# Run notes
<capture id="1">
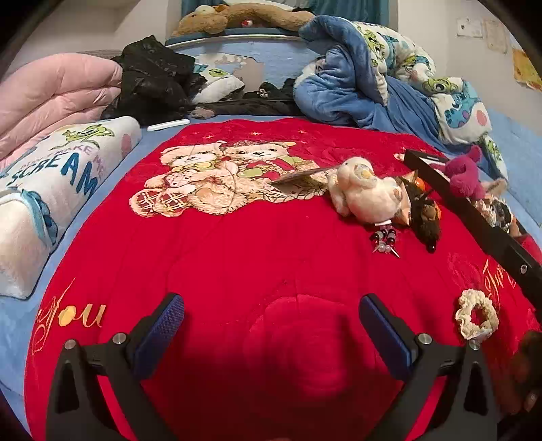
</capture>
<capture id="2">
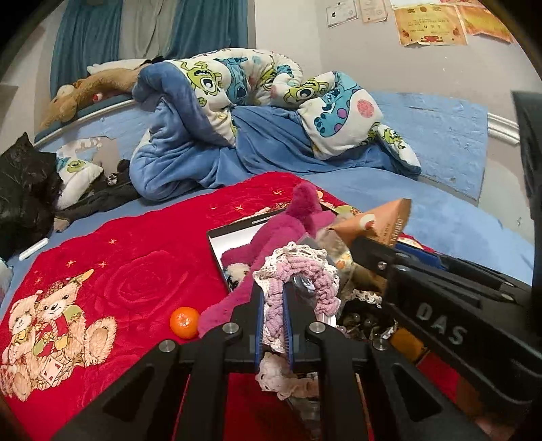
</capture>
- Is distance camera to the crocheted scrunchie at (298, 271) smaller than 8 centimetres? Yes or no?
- No.
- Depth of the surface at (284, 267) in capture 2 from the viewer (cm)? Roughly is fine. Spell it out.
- Twelve centimetres.
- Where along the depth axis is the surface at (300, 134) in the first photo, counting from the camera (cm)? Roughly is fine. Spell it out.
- Fifty-two centimetres.
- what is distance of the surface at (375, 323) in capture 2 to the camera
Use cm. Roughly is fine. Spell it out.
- Sixteen centimetres.
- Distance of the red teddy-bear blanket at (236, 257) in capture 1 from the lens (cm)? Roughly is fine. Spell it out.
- Seventeen centimetres.
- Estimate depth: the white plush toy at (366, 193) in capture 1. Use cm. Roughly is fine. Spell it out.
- Twenty centimetres.
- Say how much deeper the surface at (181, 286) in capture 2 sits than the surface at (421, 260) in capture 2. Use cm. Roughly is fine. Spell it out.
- Seventeen centimetres.
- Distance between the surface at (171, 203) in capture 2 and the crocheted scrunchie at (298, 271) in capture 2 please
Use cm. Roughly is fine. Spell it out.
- Sixty-one centimetres.
